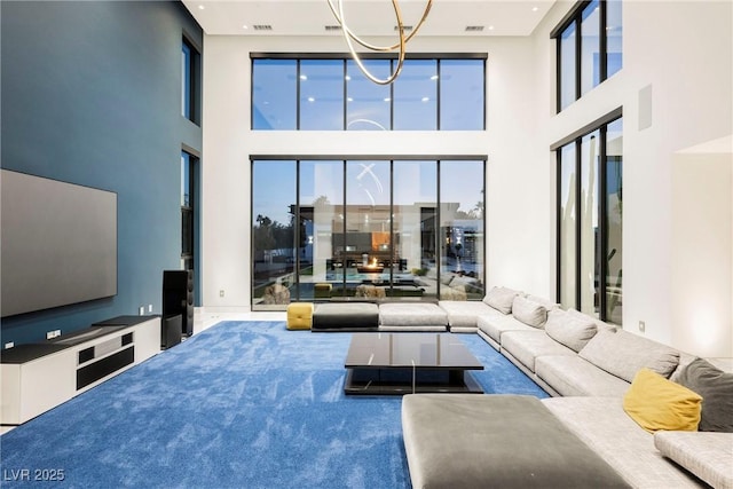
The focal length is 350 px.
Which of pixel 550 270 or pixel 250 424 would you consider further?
pixel 550 270

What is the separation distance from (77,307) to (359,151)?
519cm

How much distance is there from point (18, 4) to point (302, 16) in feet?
13.8

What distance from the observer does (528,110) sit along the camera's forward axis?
7160 millimetres

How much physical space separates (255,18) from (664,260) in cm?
733

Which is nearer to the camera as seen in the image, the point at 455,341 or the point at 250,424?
the point at 250,424

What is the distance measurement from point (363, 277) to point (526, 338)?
12.8 ft

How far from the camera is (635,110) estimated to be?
14.1 ft

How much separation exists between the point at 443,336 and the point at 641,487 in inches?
112

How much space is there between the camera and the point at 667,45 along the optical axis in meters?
3.80

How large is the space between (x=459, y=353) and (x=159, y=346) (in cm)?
379

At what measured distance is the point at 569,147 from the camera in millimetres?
6066

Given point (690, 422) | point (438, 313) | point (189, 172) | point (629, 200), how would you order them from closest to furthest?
1. point (690, 422)
2. point (629, 200)
3. point (438, 313)
4. point (189, 172)

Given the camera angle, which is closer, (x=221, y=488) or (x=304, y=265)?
(x=221, y=488)

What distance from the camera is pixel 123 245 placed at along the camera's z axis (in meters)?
4.73

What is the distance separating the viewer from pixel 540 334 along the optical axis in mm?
4227

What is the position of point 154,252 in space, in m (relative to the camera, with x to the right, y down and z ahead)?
(-3.30, 0.12, 5.44)

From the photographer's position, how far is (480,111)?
7.35 m

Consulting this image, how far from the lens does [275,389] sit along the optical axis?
3369mm

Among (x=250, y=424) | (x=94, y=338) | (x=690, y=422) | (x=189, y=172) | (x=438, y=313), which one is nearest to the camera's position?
(x=690, y=422)

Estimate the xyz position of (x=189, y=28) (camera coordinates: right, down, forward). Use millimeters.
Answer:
(-3317, -4058, 6559)

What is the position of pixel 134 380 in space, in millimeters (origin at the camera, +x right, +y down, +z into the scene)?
(-2384, 1401, 3596)

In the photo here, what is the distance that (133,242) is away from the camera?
4.94 m
